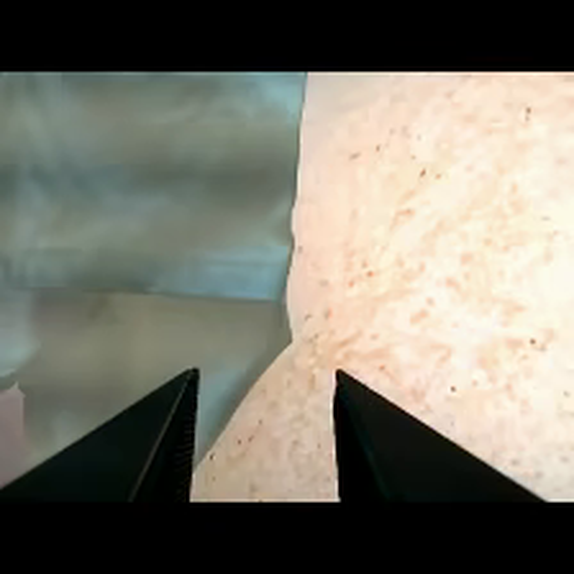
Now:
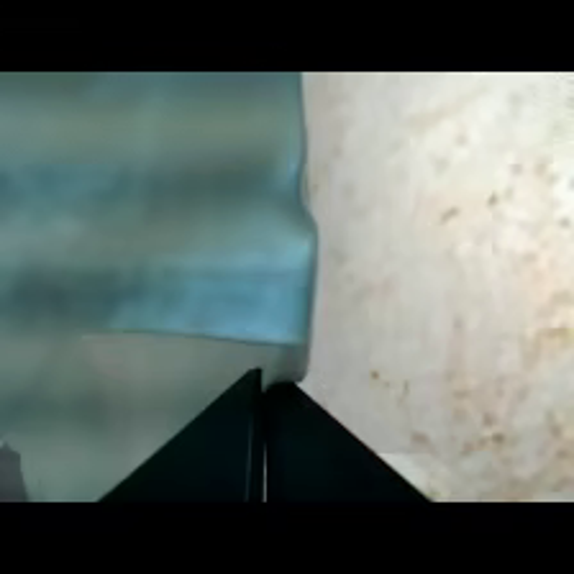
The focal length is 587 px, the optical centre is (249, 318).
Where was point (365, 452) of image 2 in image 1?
on the gripper
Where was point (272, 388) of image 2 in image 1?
on the gripper
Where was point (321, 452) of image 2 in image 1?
on the gripper
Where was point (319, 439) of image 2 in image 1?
on the gripper
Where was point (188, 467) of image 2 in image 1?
on the gripper
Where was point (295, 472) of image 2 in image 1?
on the gripper
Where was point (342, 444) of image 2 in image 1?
on the gripper
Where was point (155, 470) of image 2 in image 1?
on the gripper
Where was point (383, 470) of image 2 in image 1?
on the gripper
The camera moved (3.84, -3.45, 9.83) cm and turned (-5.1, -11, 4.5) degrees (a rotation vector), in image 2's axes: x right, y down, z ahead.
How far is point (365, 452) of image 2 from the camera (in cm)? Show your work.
Same point in image 1: it moves with the camera, so can't triangulate
Depth ≈ 11.4 cm
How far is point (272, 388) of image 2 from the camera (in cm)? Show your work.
Same point in image 1: it moves with the camera, so can't triangulate
Depth ≈ 15.1 cm
